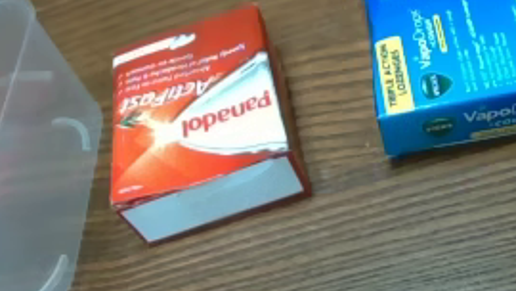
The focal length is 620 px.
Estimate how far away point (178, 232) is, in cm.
25.1
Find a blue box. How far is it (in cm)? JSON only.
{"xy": [492, 71], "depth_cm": 21.8}
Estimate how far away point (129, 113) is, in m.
0.252
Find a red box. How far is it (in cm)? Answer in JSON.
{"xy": [207, 163], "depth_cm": 22.9}
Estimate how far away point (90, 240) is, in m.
0.261
